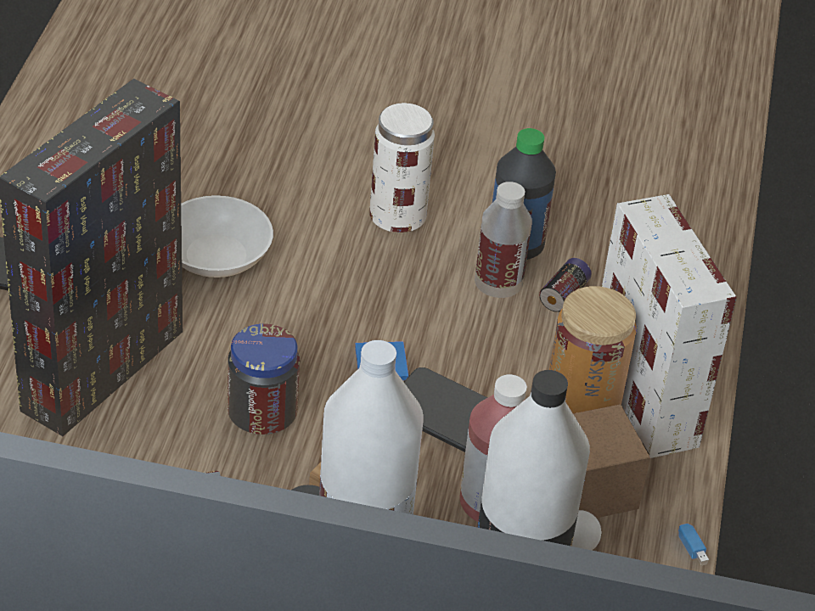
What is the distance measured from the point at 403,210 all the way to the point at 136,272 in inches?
14.81

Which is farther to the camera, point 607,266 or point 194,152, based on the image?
point 194,152

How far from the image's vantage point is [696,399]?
2029 mm

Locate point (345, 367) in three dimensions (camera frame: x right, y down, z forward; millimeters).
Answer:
(-67, 67, 2138)

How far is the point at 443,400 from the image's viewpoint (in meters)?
2.10

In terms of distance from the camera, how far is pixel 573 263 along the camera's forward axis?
223.5 cm

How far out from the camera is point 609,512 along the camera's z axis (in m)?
2.01

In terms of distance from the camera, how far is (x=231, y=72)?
8.202 ft

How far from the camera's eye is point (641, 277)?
2.00 metres

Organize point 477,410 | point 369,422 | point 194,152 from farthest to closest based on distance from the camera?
point 194,152, point 477,410, point 369,422

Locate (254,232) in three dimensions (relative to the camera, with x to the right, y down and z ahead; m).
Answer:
(-0.173, -0.083, 2.261)

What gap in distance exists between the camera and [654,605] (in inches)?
47.90

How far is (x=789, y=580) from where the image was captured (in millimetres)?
2886

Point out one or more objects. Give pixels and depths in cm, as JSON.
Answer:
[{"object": "jar", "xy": [263, 378], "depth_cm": 200.2}, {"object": "box", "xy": [668, 322], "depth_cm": 196.1}]

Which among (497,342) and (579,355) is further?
(497,342)

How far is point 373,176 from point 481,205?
151 millimetres

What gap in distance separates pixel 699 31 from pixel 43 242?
3.602 ft

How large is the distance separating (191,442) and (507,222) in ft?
1.37
